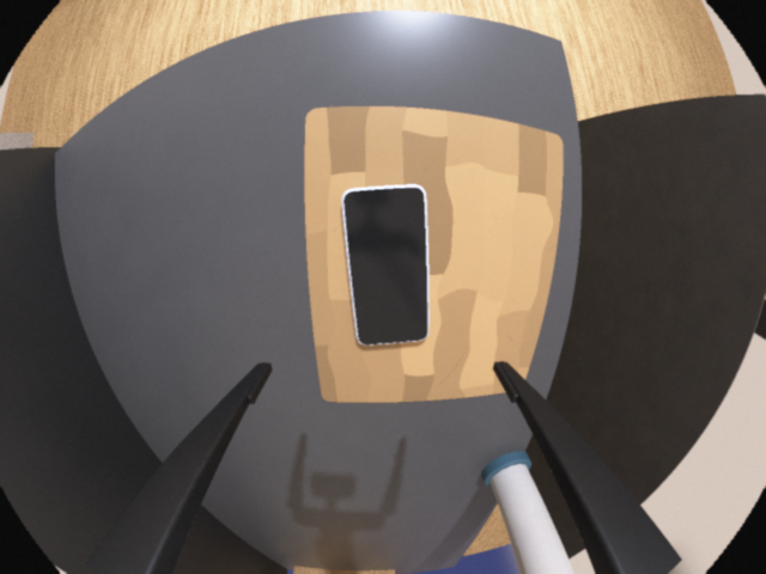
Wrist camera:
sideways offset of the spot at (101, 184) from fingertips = left by 36 centimetres
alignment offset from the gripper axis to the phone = right by 1 centimetre / up by 2 centimetres
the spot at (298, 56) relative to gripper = left by 8 centimetres / up by 22 centimetres / forward by 13 centimetres
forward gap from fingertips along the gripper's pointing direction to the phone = 12 centimetres
